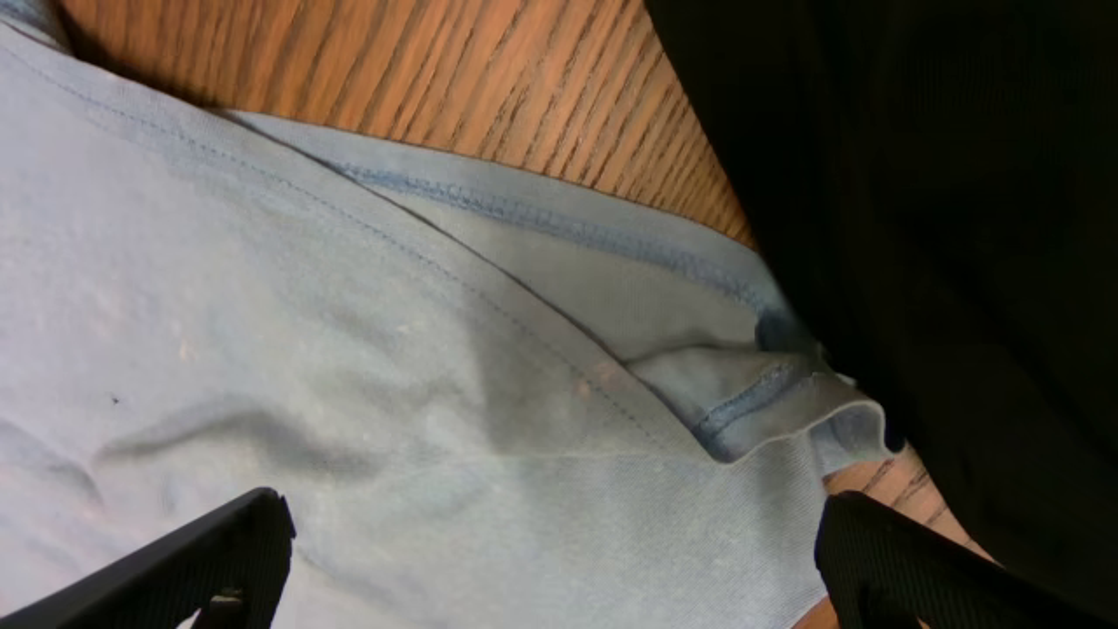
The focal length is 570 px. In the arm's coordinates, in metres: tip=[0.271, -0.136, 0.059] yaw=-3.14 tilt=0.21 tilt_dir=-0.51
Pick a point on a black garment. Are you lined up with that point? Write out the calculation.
Black garment: at (910, 116)
Spot straight below the gripper: (597, 370)
Error right in the image ~ 0.066 m
Error up in the image ~ 0.066 m
Image right, in the arm's axes = (cos(yaw), sin(yaw)) = (cos(-3.14), sin(-3.14)) = (-1.000, -0.002)
Image up, in the arm's axes = (-sin(yaw), cos(yaw)) = (0.002, -1.000)
Move = error right * image right + error up * image up = 0.066 * (-1.000, -0.002) + 0.066 * (0.002, -1.000) = (-0.066, -0.066) m
Target = tip + move = (0.271, -0.136) + (-0.066, -0.066) = (0.205, -0.202) m
Distance to move = sqrt((-0.066)**2 + (-0.066)**2) = 0.093 m
Lined up (within 0.02 m)? 0.093 >= 0.02, so no
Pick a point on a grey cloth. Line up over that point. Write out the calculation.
Grey cloth: at (378, 325)
Spot straight below the gripper: (597, 370)
Error right in the image ~ -0.067 m
Error up in the image ~ 0.005 m
Image right, in the arm's axes = (cos(yaw), sin(yaw)) = (cos(-3.14), sin(-3.14)) = (-1.000, -0.002)
Image up, in the arm's axes = (-sin(yaw), cos(yaw)) = (0.002, -1.000)
Move = error right * image right + error up * image up = -0.067 * (-1.000, -0.002) + 0.005 * (0.002, -1.000) = (0.067, -0.005) m
Target = tip + move = (0.271, -0.136) + (0.067, -0.005) = (0.338, -0.141) m
Distance to move = sqrt(0.067**2 + (-0.005)**2) = 0.067 m
Lined up to begin with (within 0.02 m)? 0.067 >= 0.02, so no
